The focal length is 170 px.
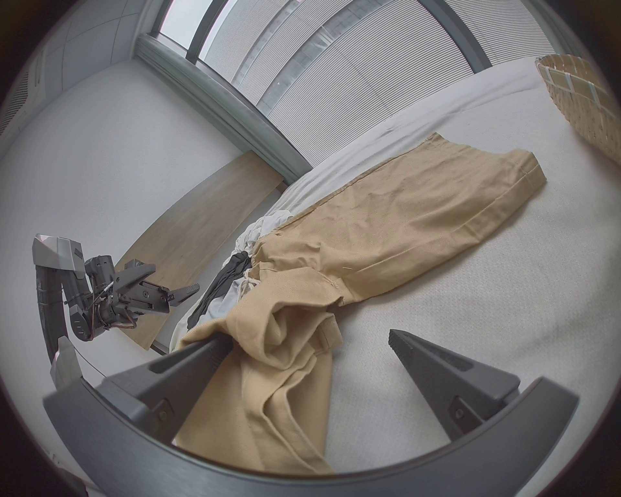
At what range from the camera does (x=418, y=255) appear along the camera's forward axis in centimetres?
11.0

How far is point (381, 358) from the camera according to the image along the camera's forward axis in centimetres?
9.4

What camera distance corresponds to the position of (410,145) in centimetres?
26.5

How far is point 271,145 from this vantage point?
1128 millimetres

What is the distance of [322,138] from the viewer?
1.07 m

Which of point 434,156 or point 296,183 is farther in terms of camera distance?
point 296,183

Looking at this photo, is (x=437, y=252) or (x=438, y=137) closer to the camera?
(x=437, y=252)

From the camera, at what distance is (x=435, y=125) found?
0.800 ft

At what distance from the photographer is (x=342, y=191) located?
35.4 cm

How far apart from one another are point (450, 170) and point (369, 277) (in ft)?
0.54

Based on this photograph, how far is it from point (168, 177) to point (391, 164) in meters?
1.24

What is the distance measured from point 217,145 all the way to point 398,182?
4.751ft

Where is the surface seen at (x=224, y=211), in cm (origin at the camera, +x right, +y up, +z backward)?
(-55.0, 24.4, -98.7)

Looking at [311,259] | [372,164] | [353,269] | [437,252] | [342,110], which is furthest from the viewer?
[342,110]

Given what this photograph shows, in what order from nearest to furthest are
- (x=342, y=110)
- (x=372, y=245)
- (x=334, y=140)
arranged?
1. (x=372, y=245)
2. (x=342, y=110)
3. (x=334, y=140)

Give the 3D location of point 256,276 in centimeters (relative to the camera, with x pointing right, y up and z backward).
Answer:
(-9.8, -4.8, -29.7)

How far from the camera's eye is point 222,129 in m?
1.12

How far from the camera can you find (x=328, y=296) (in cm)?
11.4

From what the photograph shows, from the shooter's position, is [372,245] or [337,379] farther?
[372,245]

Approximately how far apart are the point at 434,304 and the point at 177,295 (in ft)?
1.16

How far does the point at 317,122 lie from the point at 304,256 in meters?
1.19

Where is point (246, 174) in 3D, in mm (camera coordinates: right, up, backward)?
(-477, 561, -1152)

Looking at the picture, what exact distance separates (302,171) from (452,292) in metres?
1.34
